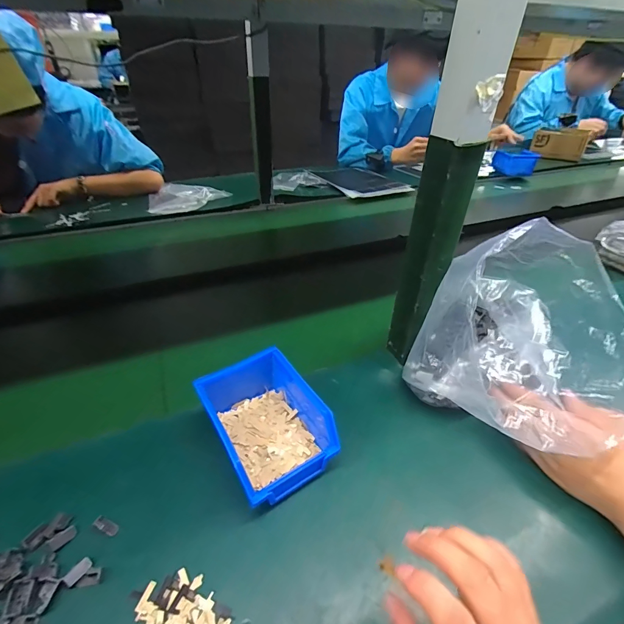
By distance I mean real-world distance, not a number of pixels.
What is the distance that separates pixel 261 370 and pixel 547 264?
345 mm

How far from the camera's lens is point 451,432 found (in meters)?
0.436

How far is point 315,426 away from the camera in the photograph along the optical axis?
0.413 meters

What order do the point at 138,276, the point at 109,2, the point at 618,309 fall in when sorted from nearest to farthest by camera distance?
the point at 618,309 → the point at 109,2 → the point at 138,276

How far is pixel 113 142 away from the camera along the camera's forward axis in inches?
39.61

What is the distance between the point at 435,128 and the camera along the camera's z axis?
1.161ft

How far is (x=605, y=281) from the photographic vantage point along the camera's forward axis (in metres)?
0.348

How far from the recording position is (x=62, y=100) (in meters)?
0.963

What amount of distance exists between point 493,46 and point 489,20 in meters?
0.020

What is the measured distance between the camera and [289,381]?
0.437m

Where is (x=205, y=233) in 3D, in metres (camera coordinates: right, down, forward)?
(-0.288, -0.214, 0.970)

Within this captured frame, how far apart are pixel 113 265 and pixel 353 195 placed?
0.680m

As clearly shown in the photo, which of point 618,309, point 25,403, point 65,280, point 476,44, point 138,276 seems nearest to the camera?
point 476,44

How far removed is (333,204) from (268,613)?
3.185 feet

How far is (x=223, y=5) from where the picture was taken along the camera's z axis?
73.1 centimetres

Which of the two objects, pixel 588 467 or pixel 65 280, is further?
pixel 65 280

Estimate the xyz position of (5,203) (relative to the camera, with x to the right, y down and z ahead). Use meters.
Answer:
(-0.801, -0.284, 0.935)

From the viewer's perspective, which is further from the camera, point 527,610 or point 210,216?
point 210,216

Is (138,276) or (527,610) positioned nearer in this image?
(527,610)

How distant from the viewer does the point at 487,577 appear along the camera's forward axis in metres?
0.198

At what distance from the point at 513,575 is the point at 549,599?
0.583 feet

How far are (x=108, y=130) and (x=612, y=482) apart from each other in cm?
126.9

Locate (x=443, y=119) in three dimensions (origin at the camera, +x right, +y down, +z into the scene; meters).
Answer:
(0.125, -0.183, 0.342)
